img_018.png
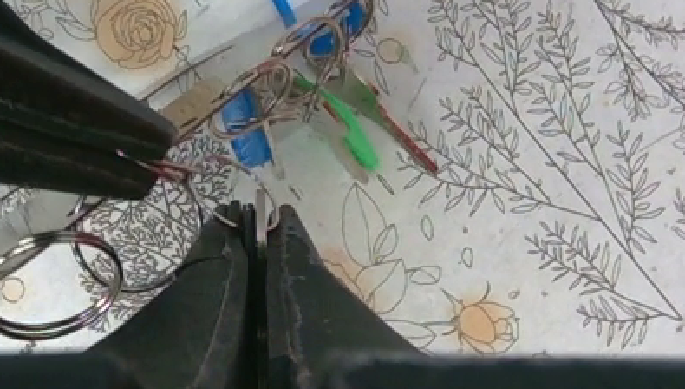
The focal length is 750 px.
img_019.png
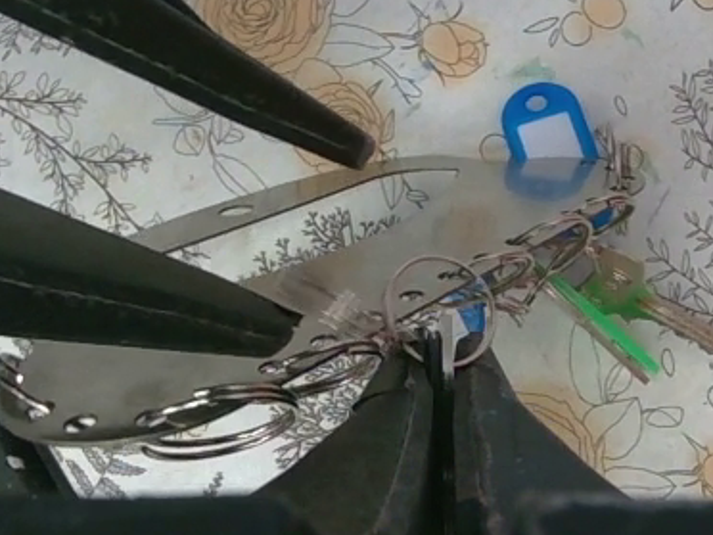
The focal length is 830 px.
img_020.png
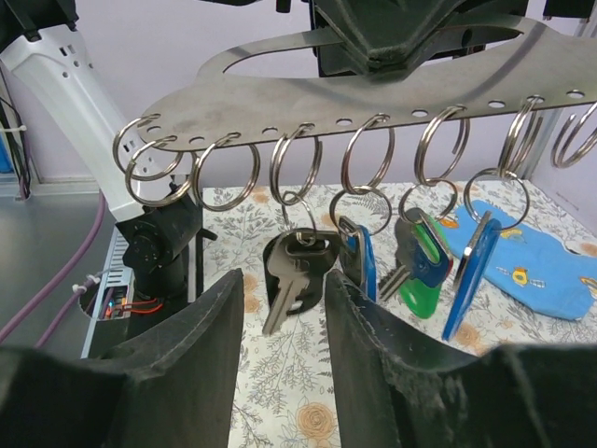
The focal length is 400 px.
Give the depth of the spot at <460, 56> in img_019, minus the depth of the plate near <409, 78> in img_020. 0.108 meters
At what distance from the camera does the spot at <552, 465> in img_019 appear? 0.086 meters
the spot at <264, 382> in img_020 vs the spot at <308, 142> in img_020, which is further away The spot at <308, 142> in img_020
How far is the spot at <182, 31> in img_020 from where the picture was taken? 0.634 meters
